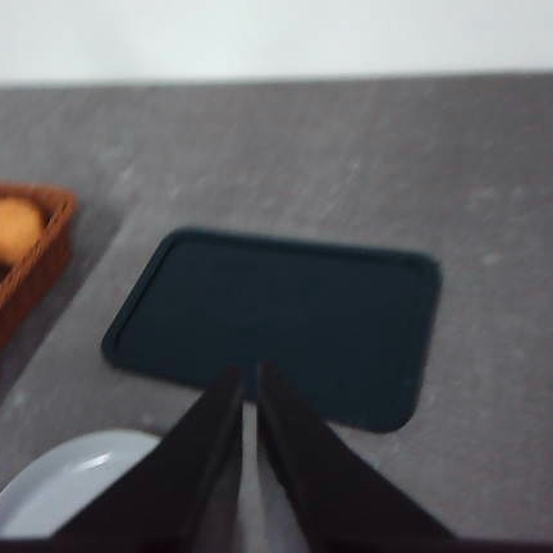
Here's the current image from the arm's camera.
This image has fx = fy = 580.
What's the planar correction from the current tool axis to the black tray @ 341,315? 77mm to the right / 154mm down.
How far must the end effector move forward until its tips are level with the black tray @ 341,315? Roughly 316mm.
